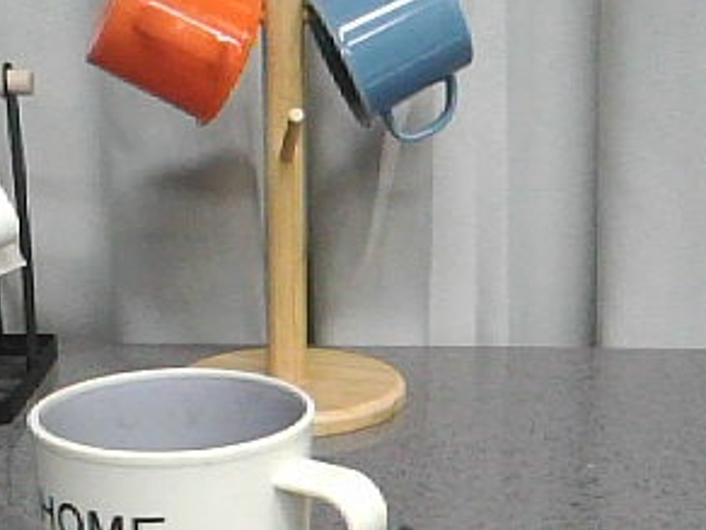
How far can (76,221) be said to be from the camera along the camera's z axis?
0.79 m

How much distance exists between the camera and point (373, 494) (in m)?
0.32

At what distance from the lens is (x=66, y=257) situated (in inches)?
31.16

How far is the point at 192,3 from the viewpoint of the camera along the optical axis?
611 millimetres

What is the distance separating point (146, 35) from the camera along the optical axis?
23.89 inches

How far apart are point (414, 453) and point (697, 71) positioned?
1.003 ft

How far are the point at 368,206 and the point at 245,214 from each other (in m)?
0.08

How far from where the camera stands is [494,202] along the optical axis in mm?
748

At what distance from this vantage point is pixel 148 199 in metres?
0.78

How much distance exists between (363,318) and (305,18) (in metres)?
0.21

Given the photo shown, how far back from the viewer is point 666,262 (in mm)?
742

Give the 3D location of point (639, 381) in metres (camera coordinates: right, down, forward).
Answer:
(0.169, 0.068, 0.694)

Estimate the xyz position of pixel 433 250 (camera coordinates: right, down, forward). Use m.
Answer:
(0.051, -0.009, 0.755)

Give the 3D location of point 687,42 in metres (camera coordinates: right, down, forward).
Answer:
(0.199, -0.132, 0.712)

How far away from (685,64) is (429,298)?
211mm

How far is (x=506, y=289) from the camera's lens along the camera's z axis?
76.1cm

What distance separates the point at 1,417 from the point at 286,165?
203mm
